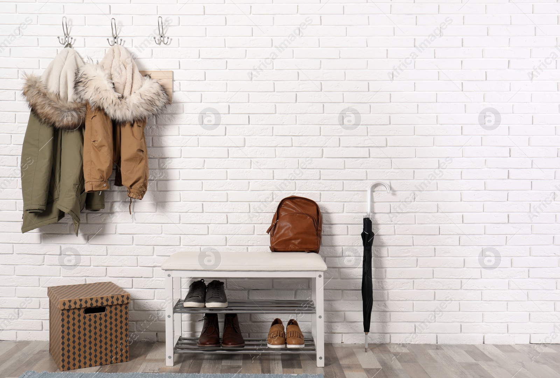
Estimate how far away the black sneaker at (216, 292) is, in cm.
226.4
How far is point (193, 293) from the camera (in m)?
2.26
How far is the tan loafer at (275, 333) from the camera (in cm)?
226.6
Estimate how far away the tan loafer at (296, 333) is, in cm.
226.0
